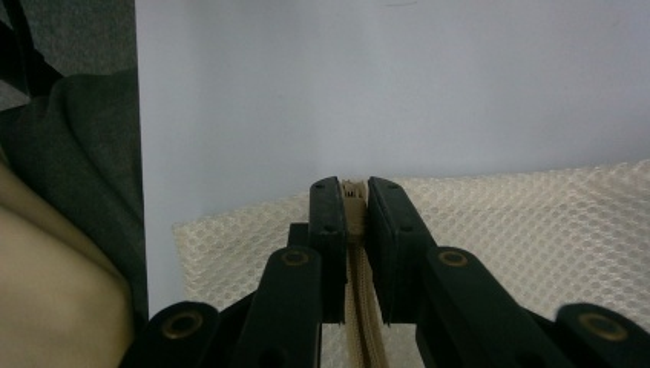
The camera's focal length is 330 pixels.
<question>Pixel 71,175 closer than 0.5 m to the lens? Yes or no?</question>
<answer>yes</answer>
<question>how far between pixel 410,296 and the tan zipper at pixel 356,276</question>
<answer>2.3 cm</answer>
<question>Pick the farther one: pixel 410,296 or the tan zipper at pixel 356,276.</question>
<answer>the tan zipper at pixel 356,276</answer>
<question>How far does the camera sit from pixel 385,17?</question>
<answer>14.1 cm</answer>
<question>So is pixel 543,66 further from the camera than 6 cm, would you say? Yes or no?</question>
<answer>yes</answer>
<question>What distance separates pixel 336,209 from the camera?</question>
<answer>8.3 cm</answer>
